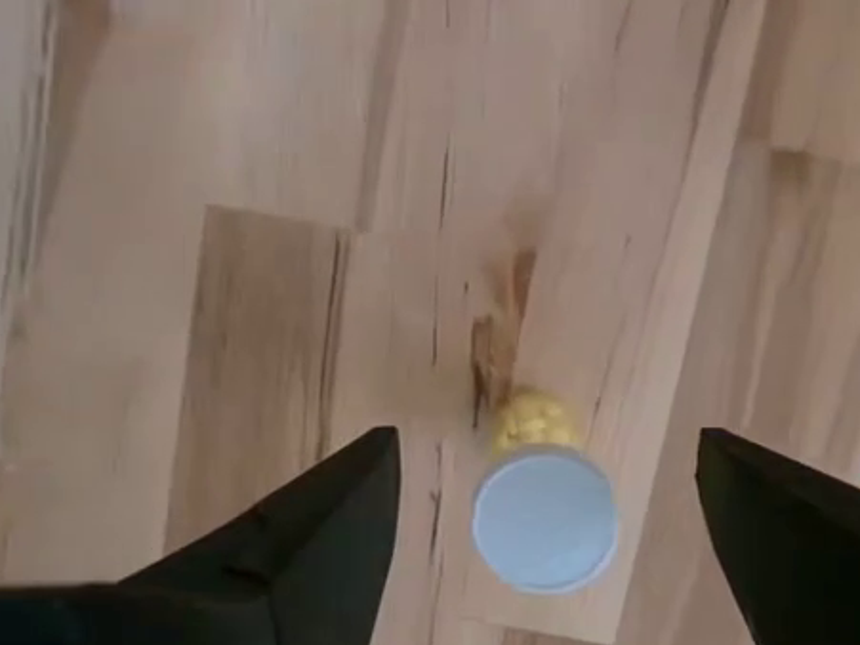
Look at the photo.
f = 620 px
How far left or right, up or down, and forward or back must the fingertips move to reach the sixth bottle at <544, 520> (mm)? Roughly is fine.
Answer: Left: 2 millimeters, down: 11 millimeters, back: 5 millimeters.
